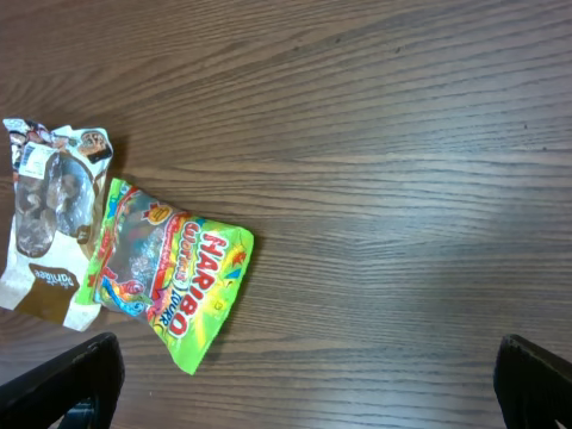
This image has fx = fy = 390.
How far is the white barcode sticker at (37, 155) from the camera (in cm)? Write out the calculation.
Physical size ≈ 3.8 cm
Edge pixels: (32, 176), (41, 144)
Size in the image = √((41 - 32)² + (176 - 144)²) = 33 px
Distance from the camera = focal length · physical size / size in the image = 390 · 3.8 / 33 = 44.9 cm
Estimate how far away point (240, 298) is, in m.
0.377
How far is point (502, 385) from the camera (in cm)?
9.1
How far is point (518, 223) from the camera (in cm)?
29.3
